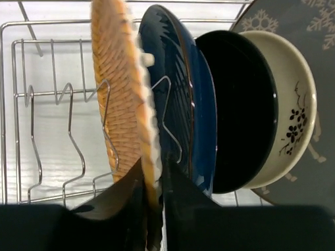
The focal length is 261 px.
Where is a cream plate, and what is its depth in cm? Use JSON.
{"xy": [287, 110], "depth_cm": 21.3}
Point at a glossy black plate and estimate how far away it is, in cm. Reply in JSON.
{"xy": [237, 110], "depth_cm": 21.1}
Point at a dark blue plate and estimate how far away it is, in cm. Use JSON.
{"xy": [185, 97], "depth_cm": 16.7}
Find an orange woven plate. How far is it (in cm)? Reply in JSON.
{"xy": [119, 84], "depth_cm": 18.6}
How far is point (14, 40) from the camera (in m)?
0.30
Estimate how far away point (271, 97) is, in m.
0.18
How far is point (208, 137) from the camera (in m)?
0.18
